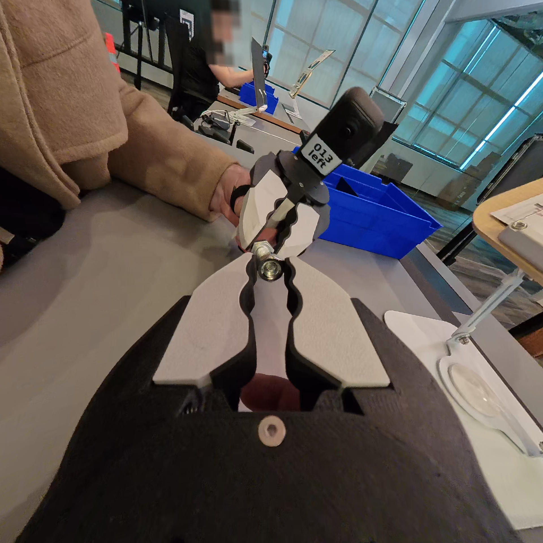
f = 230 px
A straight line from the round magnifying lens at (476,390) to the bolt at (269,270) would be 32.7cm long.
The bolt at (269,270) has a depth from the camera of 13.8cm.
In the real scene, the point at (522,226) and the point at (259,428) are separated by 32.8cm, point to point.
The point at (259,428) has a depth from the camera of 5.1cm.
